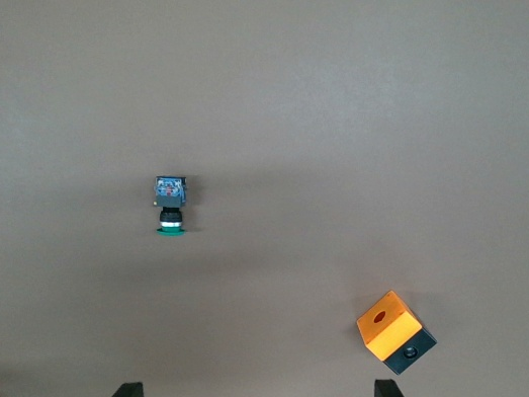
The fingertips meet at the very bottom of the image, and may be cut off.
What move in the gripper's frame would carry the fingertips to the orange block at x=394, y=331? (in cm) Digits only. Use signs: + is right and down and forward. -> [+16, +9, +33]
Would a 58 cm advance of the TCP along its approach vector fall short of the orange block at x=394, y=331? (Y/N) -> N
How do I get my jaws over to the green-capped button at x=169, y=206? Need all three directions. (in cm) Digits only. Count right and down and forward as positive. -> [-14, -7, +36]
